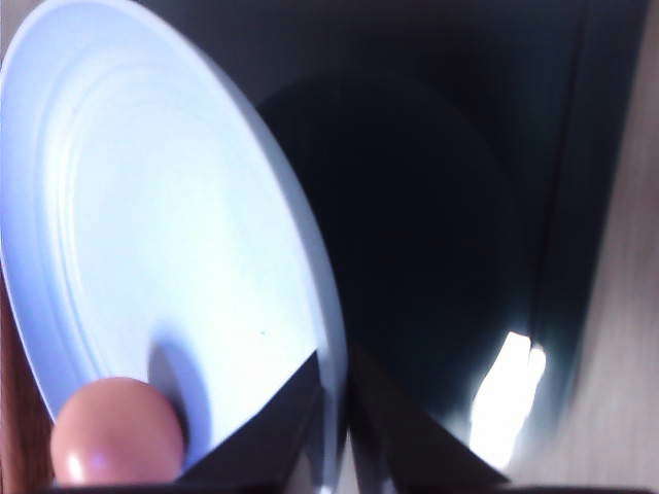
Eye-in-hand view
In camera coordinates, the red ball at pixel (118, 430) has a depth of 161 mm.
